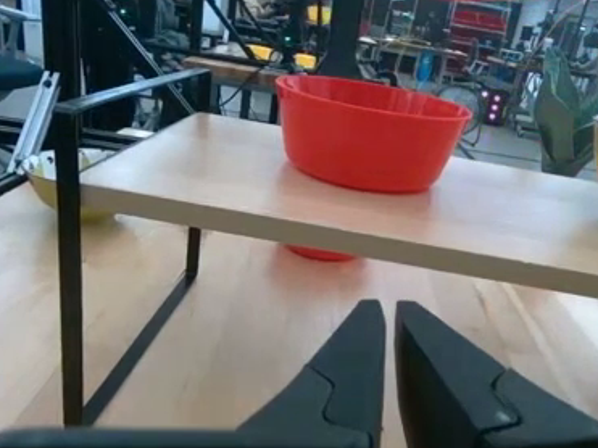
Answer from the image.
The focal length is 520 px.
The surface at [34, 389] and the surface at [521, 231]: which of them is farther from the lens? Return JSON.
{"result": "surface at [34, 389]"}
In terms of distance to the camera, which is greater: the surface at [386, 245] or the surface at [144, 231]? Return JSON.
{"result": "surface at [144, 231]"}
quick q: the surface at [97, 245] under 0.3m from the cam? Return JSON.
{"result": false}
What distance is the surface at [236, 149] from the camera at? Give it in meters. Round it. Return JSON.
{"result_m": 0.35}
